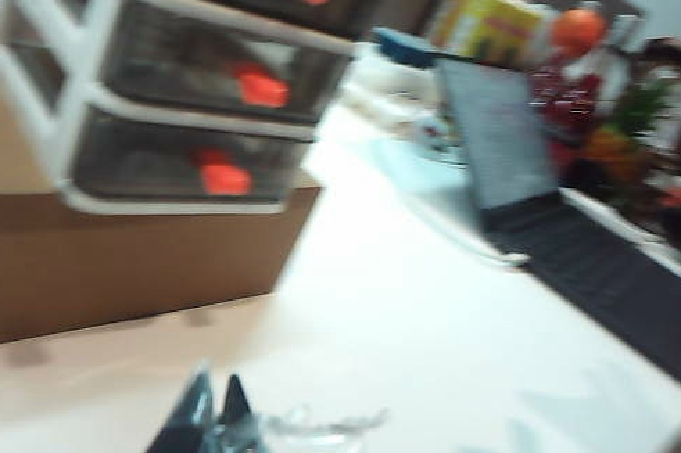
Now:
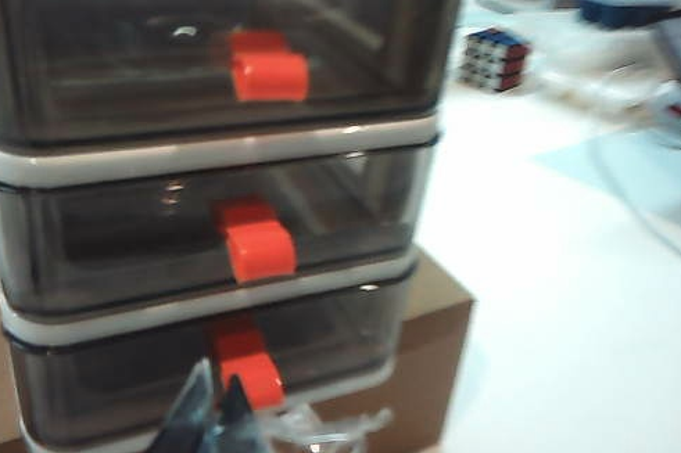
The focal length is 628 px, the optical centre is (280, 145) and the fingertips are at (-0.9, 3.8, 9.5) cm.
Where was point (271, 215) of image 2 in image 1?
[263, 74]
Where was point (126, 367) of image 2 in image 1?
[151, 151]
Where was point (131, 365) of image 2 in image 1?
[154, 150]
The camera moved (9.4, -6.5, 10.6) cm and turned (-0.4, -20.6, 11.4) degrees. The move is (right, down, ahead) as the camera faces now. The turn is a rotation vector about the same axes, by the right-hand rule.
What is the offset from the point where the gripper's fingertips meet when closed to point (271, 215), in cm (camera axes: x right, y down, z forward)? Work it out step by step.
Same point in image 1: (263, 74)
Lens distortion: small
With the camera's turn undone = (263, 74) rotated by (0.4, 20.6, -11.4) degrees = (480, 47)
Shift in x = 480 - 271 = 209 px
Pixels from centre = 480 - 280 = 200 px
Depth = (focal length * move right - pixels from centre * move ahead) / shift = (628 * 9.4 - 200 * 10.6) / 209 = (5903.2 - 2120) / 209 = 3783.2 / 209 = 18.1 cm
Right of the camera = (x - centre x) * depth / focal length = (271 - 280) * 18.1 / 628 = -0.3 cm
Down from the camera = (y - centre y) * depth / focal length = (215 - 145) * 18.1 / 628 = 2.0 cm
Offset = (right, down, depth) - fingertips = (-0.3, 2.0, 18.1) - (-0.9, 3.8, 9.5) = (0.6, -1.8, 8.6) cm
Between the fingers? no
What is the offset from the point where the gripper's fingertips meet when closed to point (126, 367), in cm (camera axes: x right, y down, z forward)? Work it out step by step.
Same point in image 1: (151, 151)
Lens distortion: small
With the camera's turn undone = (151, 151) rotated by (0.4, 20.6, -11.4) degrees = (381, 149)
Shift in x = 381 - 126 = 255 px
Pixels from centre = 381 - 280 = 101 px
Depth = (focal length * move right - pixels from centre * move ahead) / shift = (628 * 9.4 - 101 * 10.6) / 255 = (5903.2 - 1070.6) / 255 = 4832.6 / 255 = 19.0 cm
Right of the camera = (x - centre x) * depth / focal length = (126 - 280) * 19.0 / 628 = -4.7 cm
Down from the camera = (y - centre y) * depth / focal length = (367 - 145) * 19.0 / 628 = 6.7 cm
Offset = (right, down, depth) - fingertips = (-4.7, 6.7, 19.0) - (-0.9, 3.8, 9.5) = (-3.8, 2.9, 9.5) cm
Between the fingers? no
